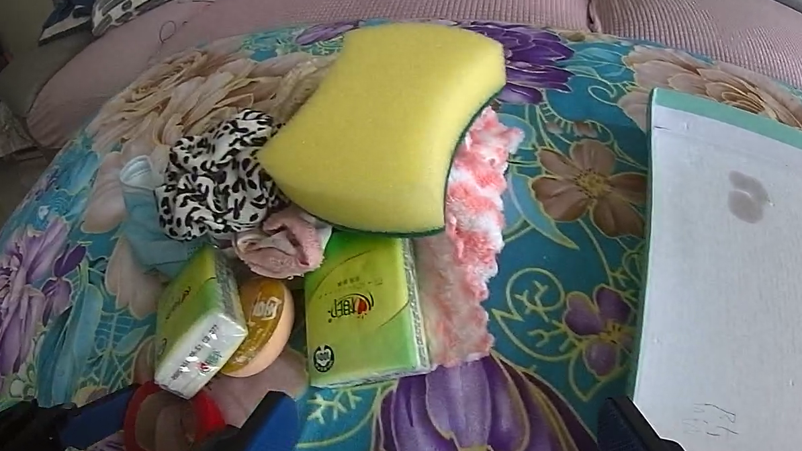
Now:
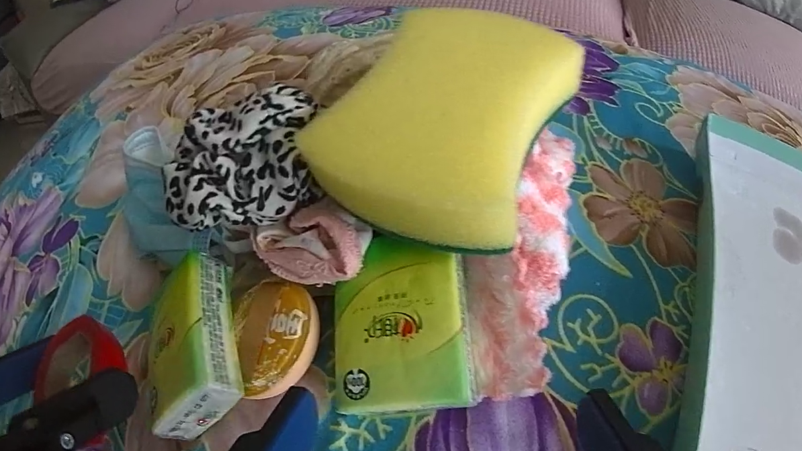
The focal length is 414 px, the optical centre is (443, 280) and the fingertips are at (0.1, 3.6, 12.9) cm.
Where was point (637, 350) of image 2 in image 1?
[584, 315]
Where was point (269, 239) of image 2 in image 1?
[248, 243]
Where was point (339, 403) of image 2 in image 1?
[311, 377]
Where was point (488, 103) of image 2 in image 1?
[411, 107]
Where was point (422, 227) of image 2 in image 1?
[362, 219]
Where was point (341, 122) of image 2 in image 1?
[293, 138]
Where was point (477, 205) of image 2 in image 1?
[400, 194]
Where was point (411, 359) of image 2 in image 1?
[365, 333]
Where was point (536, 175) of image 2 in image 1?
[471, 163]
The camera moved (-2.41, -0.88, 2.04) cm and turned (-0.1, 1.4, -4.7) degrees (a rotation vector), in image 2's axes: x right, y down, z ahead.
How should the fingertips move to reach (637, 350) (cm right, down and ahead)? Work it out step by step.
In image 1: (584, 315)
Lens distortion: too large to triangulate
Estimated depth ≈ 15.6 cm
Right of the camera ≈ 8.0 cm
Down from the camera ≈ 2.9 cm
Offset = (right, down, depth) - fingertips = (8.0, 2.9, 15.6) - (0.1, 3.6, 12.9) = (7.9, -0.7, 2.7) cm
Would closing now pinch that exact spot? no
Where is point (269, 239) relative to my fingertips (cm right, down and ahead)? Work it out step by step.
In image 1: (248, 243)
Lens distortion: too large to triangulate
Estimated depth ≈ 15.3 cm
Right of the camera ≈ -6.9 cm
Down from the camera ≈ -1.6 cm
Offset = (right, down, depth) - fingertips = (-6.9, -1.6, 15.3) - (0.1, 3.6, 12.9) = (-7.0, -5.2, 2.4) cm
Would closing now pinch that exact spot? no
